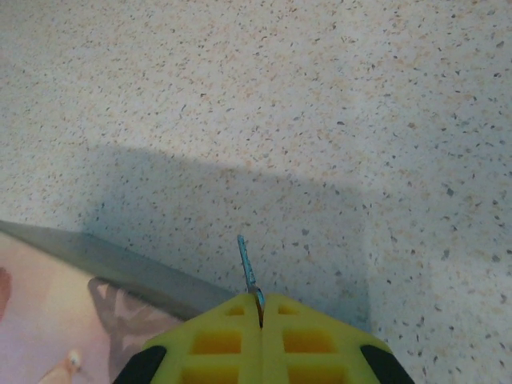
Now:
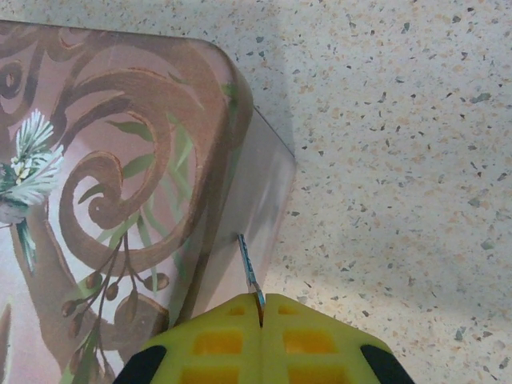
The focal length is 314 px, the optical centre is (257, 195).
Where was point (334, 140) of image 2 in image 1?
hidden
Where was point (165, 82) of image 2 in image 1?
out of view
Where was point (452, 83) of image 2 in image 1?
[491, 325]
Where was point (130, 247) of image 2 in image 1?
out of view
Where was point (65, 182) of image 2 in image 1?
out of view
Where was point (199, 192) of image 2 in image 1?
out of view
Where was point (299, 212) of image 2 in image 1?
out of view
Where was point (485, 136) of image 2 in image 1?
out of view
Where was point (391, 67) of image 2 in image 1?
[430, 292]
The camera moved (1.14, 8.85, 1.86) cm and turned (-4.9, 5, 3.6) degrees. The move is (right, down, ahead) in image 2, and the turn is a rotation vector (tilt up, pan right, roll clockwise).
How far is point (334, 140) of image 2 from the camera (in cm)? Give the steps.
Same point in image 1: hidden, so can't triangulate
Depth by eye: about 14.8 cm
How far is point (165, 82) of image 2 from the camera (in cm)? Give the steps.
Same point in image 1: out of view, so can't triangulate
Depth by eye: about 8.1 cm
